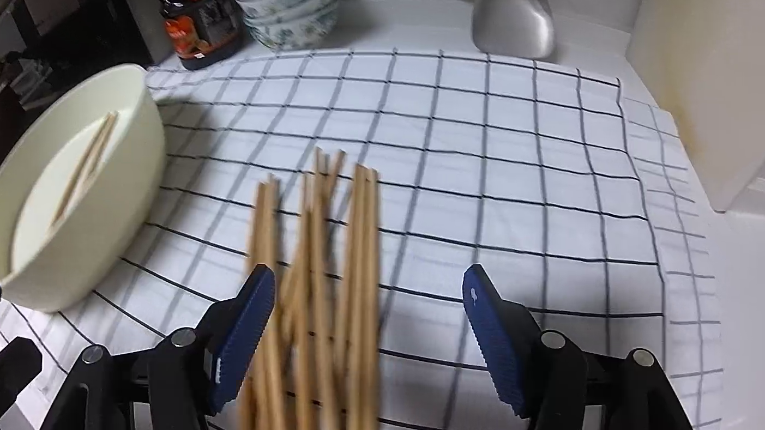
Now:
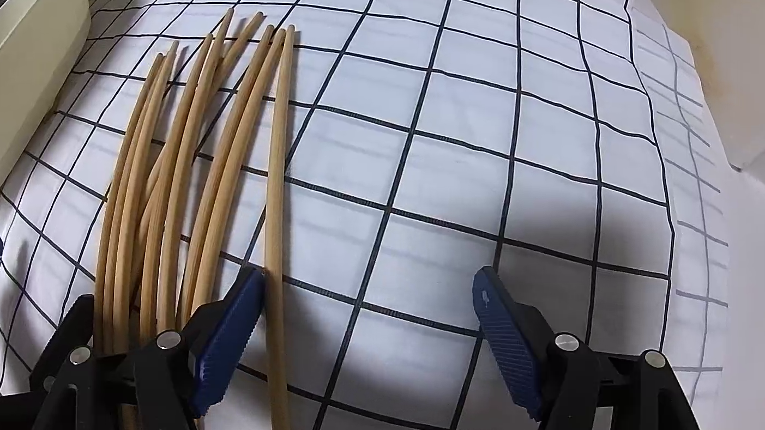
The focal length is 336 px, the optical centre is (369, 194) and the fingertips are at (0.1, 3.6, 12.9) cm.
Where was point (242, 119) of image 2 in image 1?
[356, 246]
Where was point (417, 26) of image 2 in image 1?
[466, 159]
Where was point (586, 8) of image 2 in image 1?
[587, 114]
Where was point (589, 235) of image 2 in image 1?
[602, 297]
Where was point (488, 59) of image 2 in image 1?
[521, 180]
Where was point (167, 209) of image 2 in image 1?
[312, 317]
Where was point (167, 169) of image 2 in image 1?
[302, 287]
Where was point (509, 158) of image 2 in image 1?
[543, 255]
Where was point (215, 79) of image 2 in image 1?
[321, 211]
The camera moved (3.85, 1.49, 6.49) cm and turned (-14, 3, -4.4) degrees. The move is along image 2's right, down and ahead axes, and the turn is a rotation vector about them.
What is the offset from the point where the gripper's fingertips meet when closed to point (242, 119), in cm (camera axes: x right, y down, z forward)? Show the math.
Same point in image 1: (356, 246)
Lens distortion: too large to triangulate
Estimated depth ≈ 14.6 cm
Right of the camera ≈ -5.9 cm
Down from the camera ≈ -3.5 cm
From the fingertips = (right, down, depth) − fingertips = (-5.9, -3.5, 14.6) − (0.1, 3.6, 12.9) = (-6.0, -7.1, 1.7) cm
Would closing now pinch that exact spot? no
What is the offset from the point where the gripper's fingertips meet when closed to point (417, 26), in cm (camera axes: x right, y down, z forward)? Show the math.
Same point in image 1: (466, 159)
Lens distortion: too large to triangulate
Estimated depth ≈ 17.5 cm
Right of the camera ≈ 2.8 cm
Down from the camera ≈ -9.7 cm
From the fingertips = (right, down, depth) − fingertips = (2.8, -9.7, 17.5) − (0.1, 3.6, 12.9) = (2.7, -13.3, 4.6) cm
Would closing now pinch that exact spot? no
